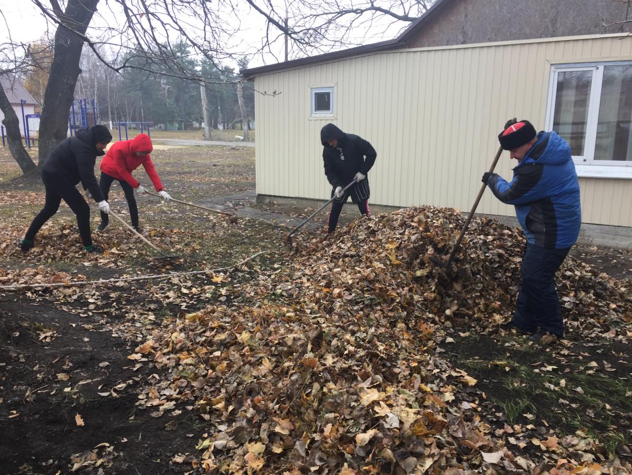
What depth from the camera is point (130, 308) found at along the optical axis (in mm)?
4738

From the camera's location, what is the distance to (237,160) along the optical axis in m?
22.2

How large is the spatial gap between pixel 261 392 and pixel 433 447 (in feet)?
3.67

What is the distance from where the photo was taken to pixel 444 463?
242 centimetres

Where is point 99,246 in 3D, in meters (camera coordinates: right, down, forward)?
(-2.86, 0.13, 6.46)

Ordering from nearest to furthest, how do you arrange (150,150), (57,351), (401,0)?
(57,351)
(150,150)
(401,0)

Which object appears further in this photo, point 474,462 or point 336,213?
point 336,213

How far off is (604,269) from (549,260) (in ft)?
9.77

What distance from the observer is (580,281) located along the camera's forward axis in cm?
489

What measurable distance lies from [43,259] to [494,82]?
6.95 m

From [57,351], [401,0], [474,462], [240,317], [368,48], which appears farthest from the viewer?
[401,0]

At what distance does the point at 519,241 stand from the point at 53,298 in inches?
186

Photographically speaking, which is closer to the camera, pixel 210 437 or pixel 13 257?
pixel 210 437

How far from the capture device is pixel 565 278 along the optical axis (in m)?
4.88

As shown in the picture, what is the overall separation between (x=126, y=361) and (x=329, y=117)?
678 centimetres

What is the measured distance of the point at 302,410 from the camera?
113 inches

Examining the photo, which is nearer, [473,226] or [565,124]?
[473,226]

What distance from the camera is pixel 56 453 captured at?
2619mm

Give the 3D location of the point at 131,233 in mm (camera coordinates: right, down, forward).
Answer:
(-2674, -54, 7102)

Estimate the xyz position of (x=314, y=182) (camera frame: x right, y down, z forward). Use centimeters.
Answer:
(-3, -109, 973)

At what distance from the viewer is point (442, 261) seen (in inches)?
190

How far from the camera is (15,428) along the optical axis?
2.76 m

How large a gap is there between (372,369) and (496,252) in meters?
2.34
